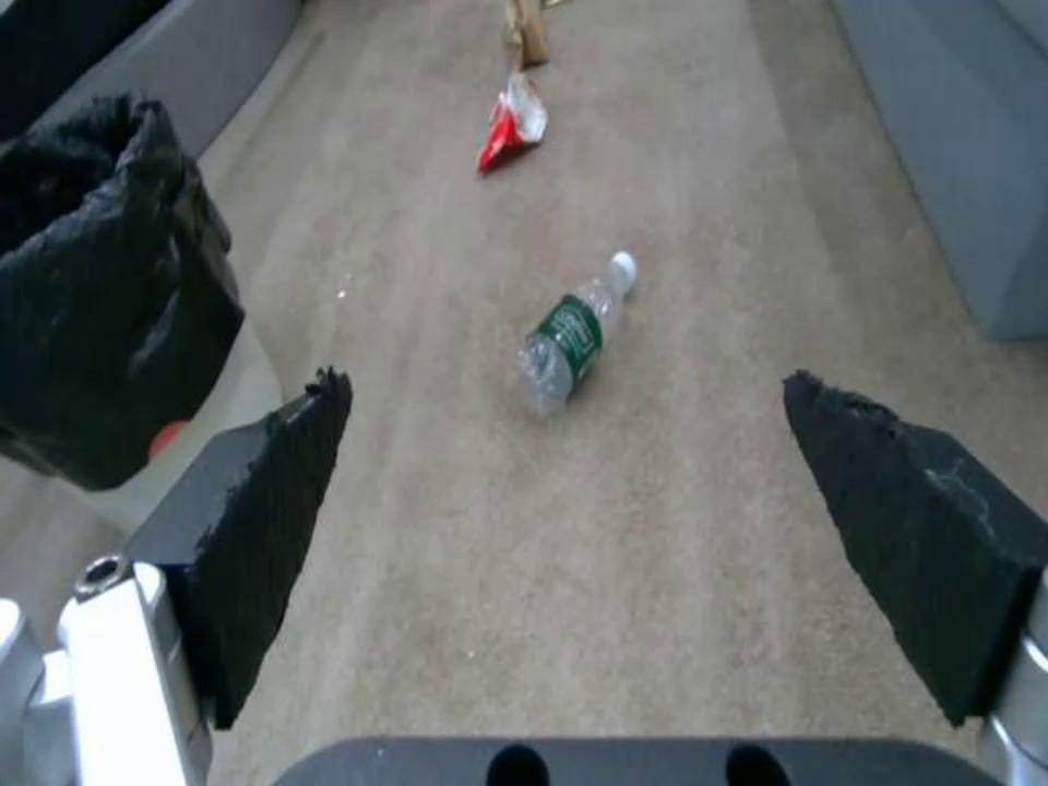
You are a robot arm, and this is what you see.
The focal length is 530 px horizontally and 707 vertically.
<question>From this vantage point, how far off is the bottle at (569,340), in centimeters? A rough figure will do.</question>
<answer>52 centimeters.</answer>
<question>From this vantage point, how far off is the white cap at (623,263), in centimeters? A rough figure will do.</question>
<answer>59 centimeters.</answer>
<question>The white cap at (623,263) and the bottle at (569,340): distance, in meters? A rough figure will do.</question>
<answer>0.12 meters.</answer>
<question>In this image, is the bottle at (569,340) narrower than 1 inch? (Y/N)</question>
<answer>N.</answer>
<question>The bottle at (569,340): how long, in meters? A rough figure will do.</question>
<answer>0.18 meters.</answer>
